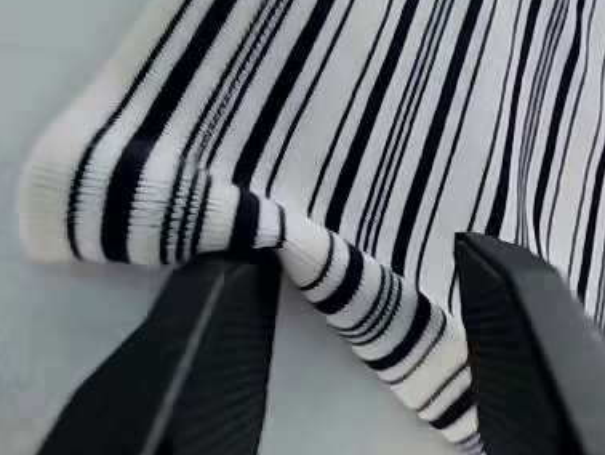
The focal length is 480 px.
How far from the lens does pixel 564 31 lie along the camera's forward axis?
159mm

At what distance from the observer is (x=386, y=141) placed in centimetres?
12.2

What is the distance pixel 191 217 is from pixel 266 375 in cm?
2.9

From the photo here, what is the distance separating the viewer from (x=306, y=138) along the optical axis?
111 mm

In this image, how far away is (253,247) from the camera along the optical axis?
8.1cm

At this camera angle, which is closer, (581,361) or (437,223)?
(581,361)

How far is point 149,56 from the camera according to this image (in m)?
0.094

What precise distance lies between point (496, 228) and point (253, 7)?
86mm

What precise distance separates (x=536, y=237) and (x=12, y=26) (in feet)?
0.451

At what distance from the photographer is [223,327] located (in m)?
0.069

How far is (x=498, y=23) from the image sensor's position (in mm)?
147

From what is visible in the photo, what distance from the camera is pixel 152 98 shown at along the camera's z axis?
9.0 centimetres

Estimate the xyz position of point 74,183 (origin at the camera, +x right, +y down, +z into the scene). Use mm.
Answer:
(-36, -7, 85)

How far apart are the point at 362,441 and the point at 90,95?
9.1 cm

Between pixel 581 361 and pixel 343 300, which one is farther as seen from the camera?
pixel 343 300

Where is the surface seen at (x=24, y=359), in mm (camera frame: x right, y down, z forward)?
(-46, 22, 90)

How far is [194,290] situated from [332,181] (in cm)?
5.1

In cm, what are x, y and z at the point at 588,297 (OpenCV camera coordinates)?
(9.0, 2.2, 14.3)

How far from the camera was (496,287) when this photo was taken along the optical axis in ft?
0.226

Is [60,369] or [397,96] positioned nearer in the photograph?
[60,369]

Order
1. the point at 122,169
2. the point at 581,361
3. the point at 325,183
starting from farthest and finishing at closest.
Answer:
the point at 325,183 > the point at 122,169 > the point at 581,361

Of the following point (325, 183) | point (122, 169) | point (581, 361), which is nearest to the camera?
point (581, 361)
